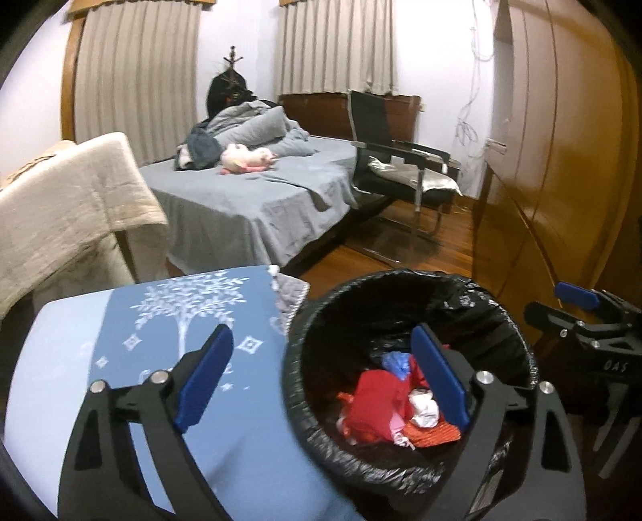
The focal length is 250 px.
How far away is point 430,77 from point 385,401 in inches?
105.66

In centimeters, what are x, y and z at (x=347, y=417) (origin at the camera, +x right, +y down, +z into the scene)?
(3.1, 19.8, 27.1)

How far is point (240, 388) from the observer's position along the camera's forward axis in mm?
241

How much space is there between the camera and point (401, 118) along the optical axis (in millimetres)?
2059

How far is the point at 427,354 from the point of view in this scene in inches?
3.62

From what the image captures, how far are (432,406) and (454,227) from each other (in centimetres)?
187.9

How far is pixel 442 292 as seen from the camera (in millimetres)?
371

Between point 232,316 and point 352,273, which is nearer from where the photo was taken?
point 232,316

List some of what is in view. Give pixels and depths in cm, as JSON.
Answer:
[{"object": "blue tree-print cloth", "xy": [169, 321], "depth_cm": 31.3}]

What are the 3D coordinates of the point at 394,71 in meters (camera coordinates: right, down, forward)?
(0.720, -1.940, 1.863)

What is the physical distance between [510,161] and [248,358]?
1233 millimetres

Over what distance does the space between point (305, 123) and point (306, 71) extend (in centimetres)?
69.3

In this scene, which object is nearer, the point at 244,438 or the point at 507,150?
the point at 244,438

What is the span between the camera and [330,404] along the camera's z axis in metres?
0.288

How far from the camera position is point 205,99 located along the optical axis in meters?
2.269

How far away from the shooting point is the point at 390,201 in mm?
2046

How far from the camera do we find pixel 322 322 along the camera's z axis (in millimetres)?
326

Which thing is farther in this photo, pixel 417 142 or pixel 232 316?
pixel 417 142
